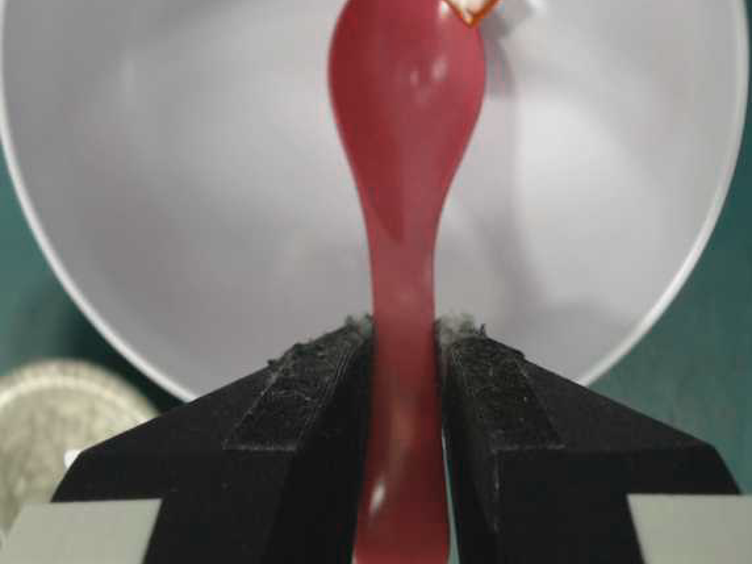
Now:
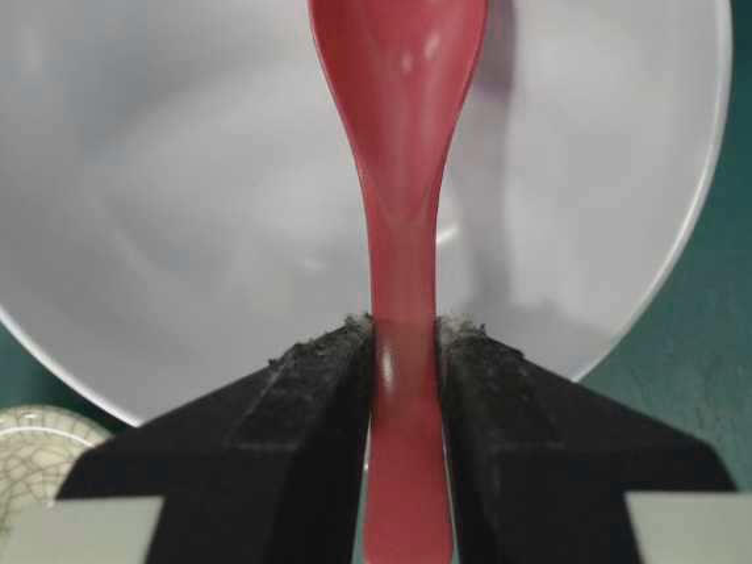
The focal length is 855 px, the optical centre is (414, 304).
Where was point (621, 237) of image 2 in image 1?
[635, 248]
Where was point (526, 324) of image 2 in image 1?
[542, 319]
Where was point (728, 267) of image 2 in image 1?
[719, 276]
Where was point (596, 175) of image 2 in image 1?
[614, 188]
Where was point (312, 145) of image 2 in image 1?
hidden
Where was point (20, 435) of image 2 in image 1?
[50, 387]
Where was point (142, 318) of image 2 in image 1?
[189, 290]
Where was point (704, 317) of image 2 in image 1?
[692, 319]
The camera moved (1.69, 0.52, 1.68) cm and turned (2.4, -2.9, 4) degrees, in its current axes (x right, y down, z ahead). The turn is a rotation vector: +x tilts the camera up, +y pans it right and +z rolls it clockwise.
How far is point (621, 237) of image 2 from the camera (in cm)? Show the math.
Same point in image 1: (635, 248)
Lens distortion: small
Without the rotation = (635, 248) rotated by (-2.4, 2.9, -4) degrees = (678, 266)
Parallax in x = 678 - 621 = 57 px
Pixels from centre = 678 - 414 = 264 px
Depth = (focal length * move right - pixels from centre * move ahead) / parallax = (855 * 1.69 - 264 * 1.68) / 57 = (1444.95 - 443.52) / 57 = 1001.43 / 57 = 17.6 cm
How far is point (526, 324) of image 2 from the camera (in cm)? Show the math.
Same point in image 1: (542, 319)
Lens distortion: small
Without the rotation = (542, 319) rotated by (-2.4, 2.9, -4) degrees = (589, 345)
Parallax in x = 589 - 526 = 63 px
Pixels from centre = 589 - 414 = 175 px
Depth = (focal length * move right - pixels from centre * move ahead) / parallax = (855 * 1.69 - 175 * 1.68) / 63 = (1444.95 - 294) / 63 = 1150.95 / 63 = 18.3 cm
